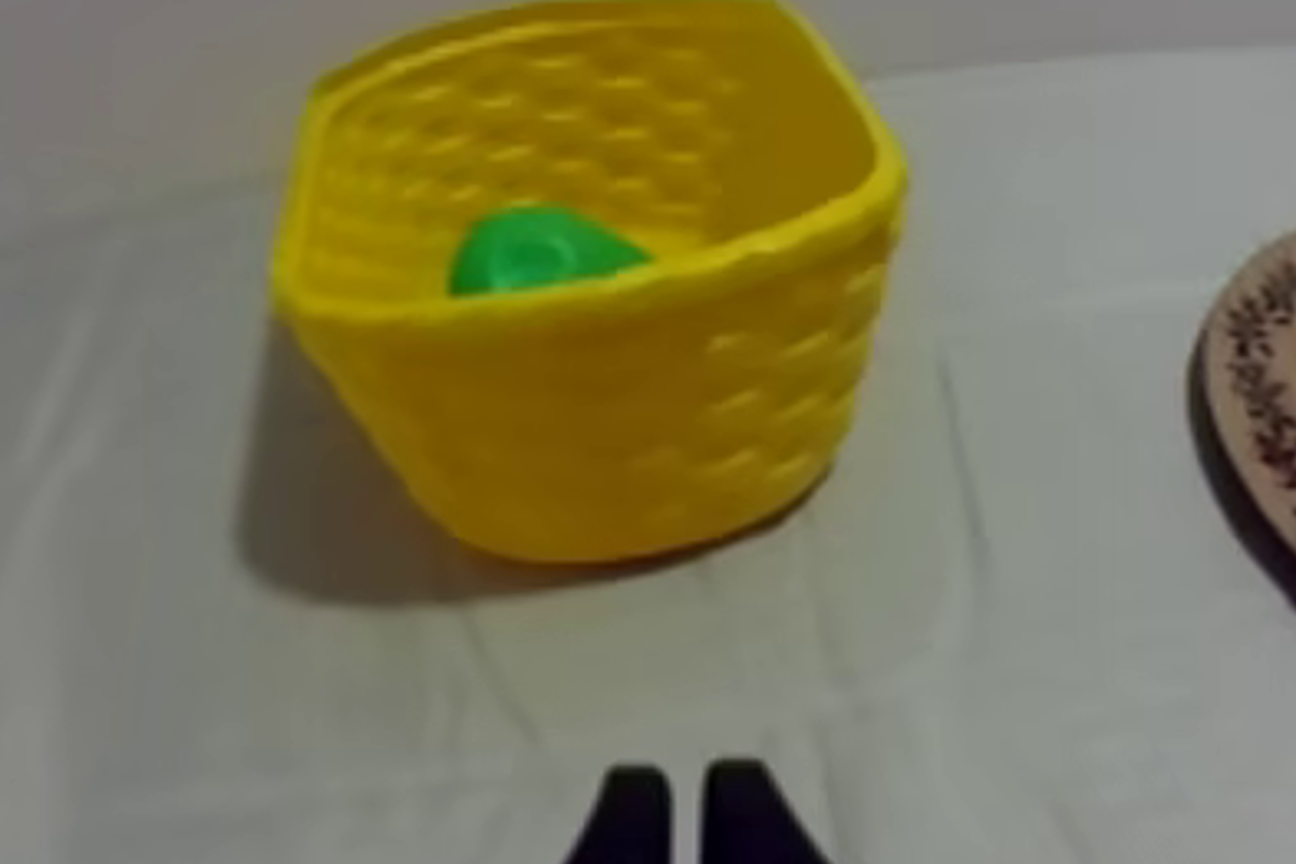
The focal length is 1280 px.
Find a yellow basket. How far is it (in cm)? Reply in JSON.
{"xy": [618, 400], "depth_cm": 35.3}
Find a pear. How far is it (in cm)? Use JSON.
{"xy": [542, 252], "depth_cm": 45.3}
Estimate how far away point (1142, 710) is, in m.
0.35
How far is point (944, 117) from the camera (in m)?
0.64
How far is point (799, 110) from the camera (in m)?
0.45
